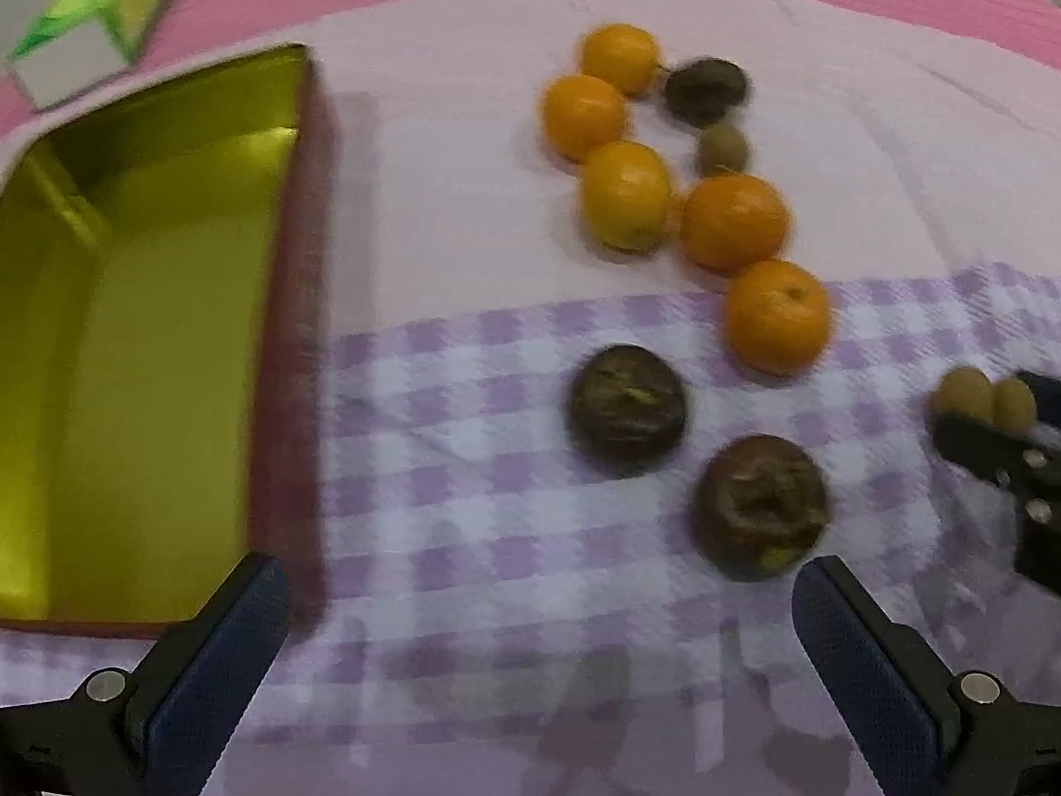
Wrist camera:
How far into the scene is the tissue box, counting from the camera (inches)?
It's about 10.6 inches away.
From this photo, how wide is the dark brown fruit at pixel x=626, y=403 (inches)?
1.5 inches, roughly.
Please tell me the depth of the dark brown fruit at pixel x=626, y=403 as seen from the camera. I need it in inches.
Maybe 6.8 inches.
